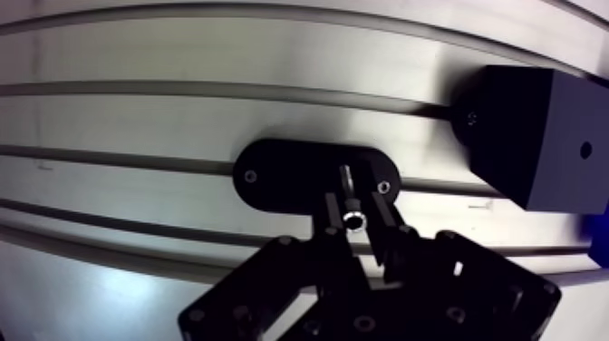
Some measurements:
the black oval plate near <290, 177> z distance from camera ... 0.208 meters.
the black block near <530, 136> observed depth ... 0.148 meters.
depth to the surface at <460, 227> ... 0.229 meters.
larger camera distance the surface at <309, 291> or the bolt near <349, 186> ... The surface at <309, 291>.
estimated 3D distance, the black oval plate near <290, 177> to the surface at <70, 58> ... 0.174 meters.
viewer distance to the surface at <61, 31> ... 0.190 meters.
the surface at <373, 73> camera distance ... 0.199 meters.
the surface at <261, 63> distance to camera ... 0.198 meters.
